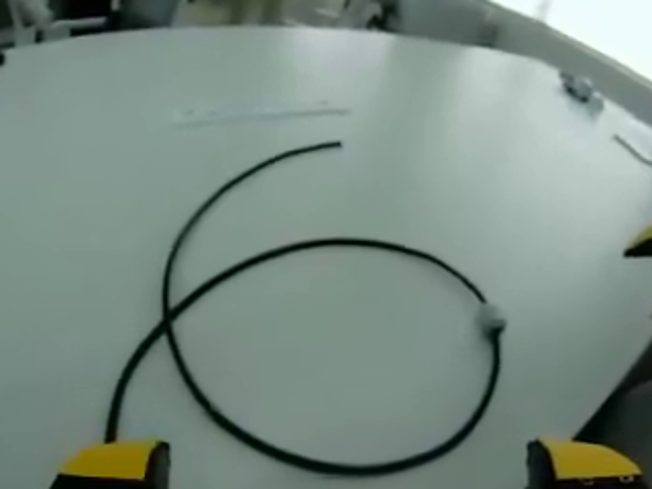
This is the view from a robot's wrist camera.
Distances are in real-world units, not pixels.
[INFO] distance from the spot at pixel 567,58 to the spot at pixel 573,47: 8cm.
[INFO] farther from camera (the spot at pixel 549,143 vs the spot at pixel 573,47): The spot at pixel 573,47.
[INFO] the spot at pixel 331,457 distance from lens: 25cm.
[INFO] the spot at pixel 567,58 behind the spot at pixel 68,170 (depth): 165cm.
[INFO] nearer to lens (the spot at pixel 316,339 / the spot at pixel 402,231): The spot at pixel 316,339.
